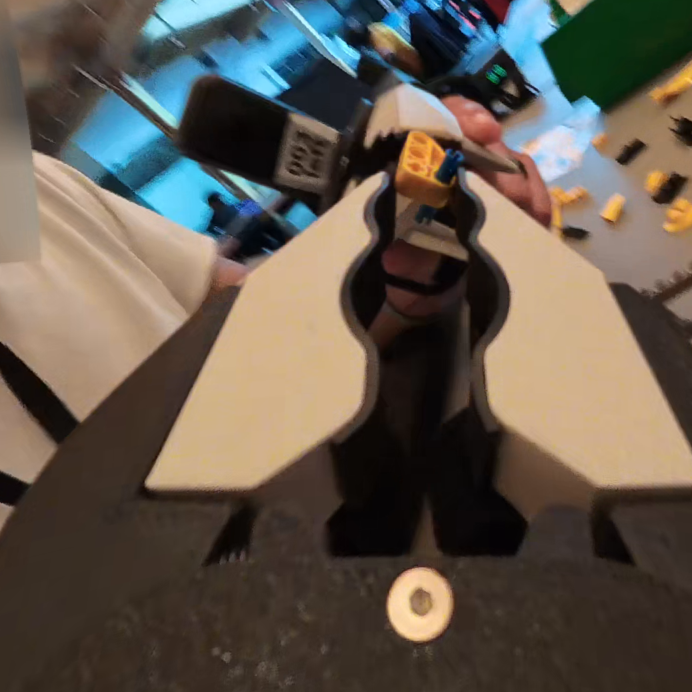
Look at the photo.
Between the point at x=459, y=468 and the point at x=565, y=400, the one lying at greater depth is the point at x=459, y=468.
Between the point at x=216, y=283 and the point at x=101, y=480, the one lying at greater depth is the point at x=216, y=283.
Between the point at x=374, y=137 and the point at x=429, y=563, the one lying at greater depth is the point at x=374, y=137.
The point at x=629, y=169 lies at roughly 37.5 centimeters from the camera.
